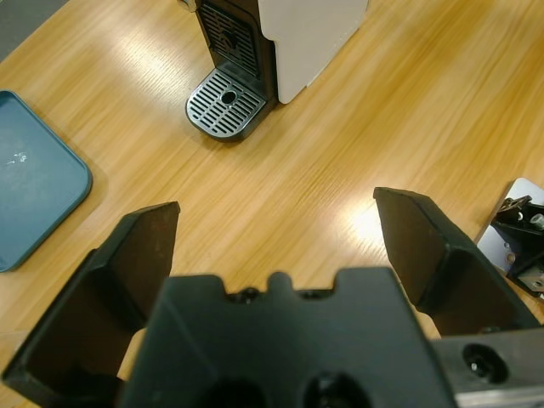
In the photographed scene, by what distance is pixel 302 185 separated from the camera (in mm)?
303

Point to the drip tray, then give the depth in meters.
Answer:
(225,104), 0.305 meters

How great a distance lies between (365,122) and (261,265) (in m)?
0.220

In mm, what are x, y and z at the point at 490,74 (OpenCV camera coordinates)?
(282, -194, 326)

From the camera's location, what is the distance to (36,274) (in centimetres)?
29.1

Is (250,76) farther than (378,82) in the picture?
No

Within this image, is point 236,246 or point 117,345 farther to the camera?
point 236,246

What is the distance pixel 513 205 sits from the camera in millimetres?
256

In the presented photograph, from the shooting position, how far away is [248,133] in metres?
0.308

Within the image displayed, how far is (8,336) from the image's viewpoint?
0.905 feet

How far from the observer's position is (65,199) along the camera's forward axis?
0.308 metres

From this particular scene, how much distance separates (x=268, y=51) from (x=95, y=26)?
33.3 centimetres

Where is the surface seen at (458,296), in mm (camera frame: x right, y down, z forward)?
(58, 24, 80)

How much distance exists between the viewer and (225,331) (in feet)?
0.163

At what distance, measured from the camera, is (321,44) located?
29.3cm

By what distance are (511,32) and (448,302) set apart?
47.9 centimetres

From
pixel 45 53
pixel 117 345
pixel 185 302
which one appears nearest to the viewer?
pixel 185 302

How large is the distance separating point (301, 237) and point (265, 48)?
0.192 metres
